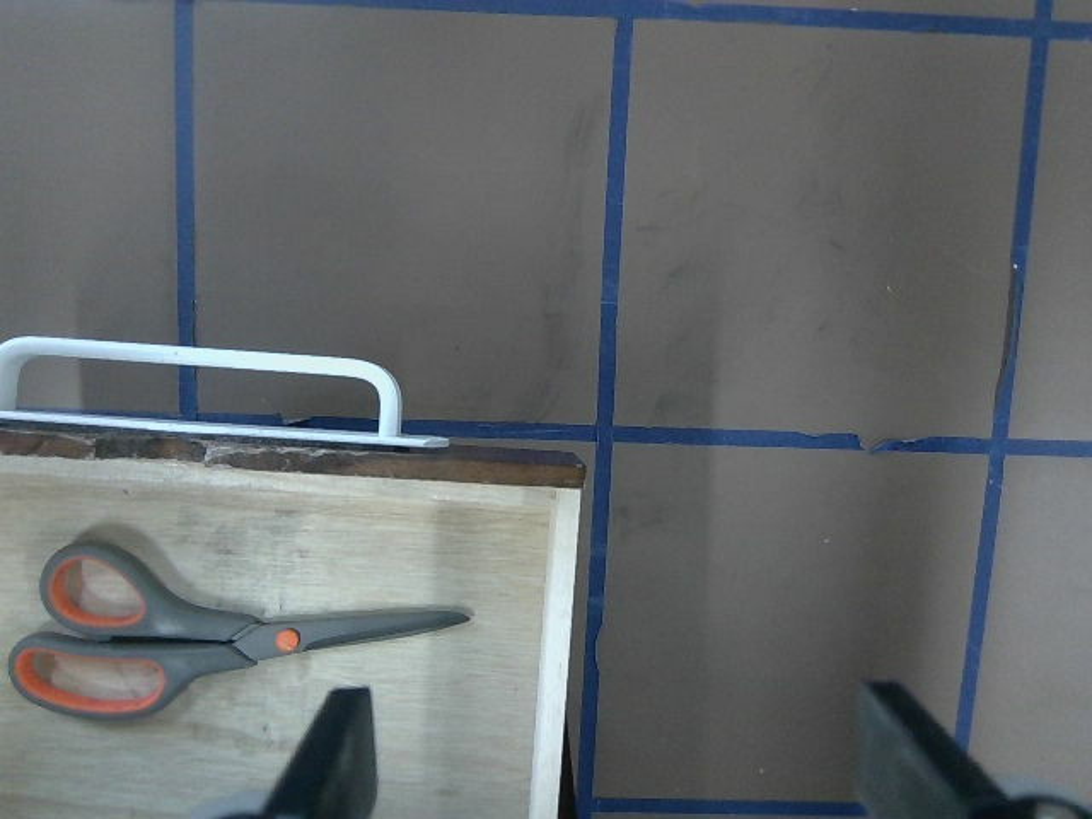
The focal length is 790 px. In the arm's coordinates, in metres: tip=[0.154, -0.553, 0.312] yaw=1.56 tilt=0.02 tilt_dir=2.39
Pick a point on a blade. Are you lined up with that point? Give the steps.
Blade: pixel (278, 638)
Where the gripper would land: (576, 526)
Gap right in the image ~ -0.131 m
Gap up in the image ~ -0.057 m
Image right, in the arm's axes = (cos(yaw), sin(yaw)) = (cos(1.56), sin(1.56)) = (0.011, 1.000)
Image up, in the arm's axes = (-sin(yaw), cos(yaw)) = (-1.000, 0.011)
Move = gap right * image right + gap up * image up = -0.131 * (0.011, 1.000) + (-0.057) * (-1.000, 0.011) = (0.056, -0.132) m
Goal = tip + move = (0.154, -0.553) + (0.056, -0.132) = (0.210, -0.685) m
Distance to move = sqrt(0.056**2 + (-0.132)**2) = 0.143 m
Lined up (within 0.02 m)? 0.143 >= 0.02, so no
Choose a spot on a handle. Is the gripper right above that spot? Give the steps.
Handle: pixel (70, 674)
Where the gripper would land: (576, 526)
Gap right in the image ~ -0.228 m
Gap up in the image ~ -0.073 m
Image right, in the arm's axes = (cos(yaw), sin(yaw)) = (cos(1.56), sin(1.56)) = (0.011, 1.000)
Image up, in the arm's axes = (-sin(yaw), cos(yaw)) = (-1.000, 0.011)
Move = gap right * image right + gap up * image up = -0.228 * (0.011, 1.000) + (-0.073) * (-1.000, 0.011) = (0.070, -0.229) m
Goal = tip + move = (0.154, -0.553) + (0.070, -0.229) = (0.224, -0.782) m
Distance to move = sqrt(0.070**2 + (-0.229)**2) = 0.239 m
Lined up (within 0.02 m)? 0.239 >= 0.02, so no
